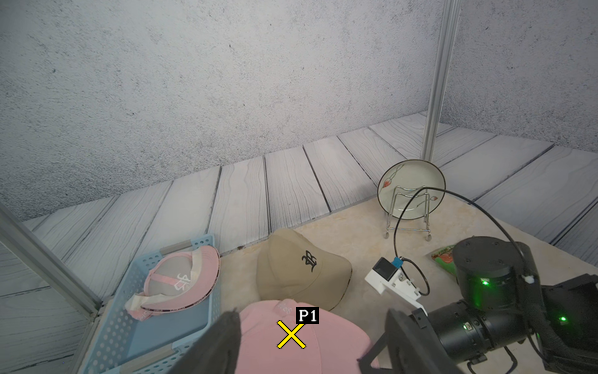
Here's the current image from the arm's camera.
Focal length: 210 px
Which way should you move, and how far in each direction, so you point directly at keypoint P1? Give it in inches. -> About 0.9in left and 9.1in down.
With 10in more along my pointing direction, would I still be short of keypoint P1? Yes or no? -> No
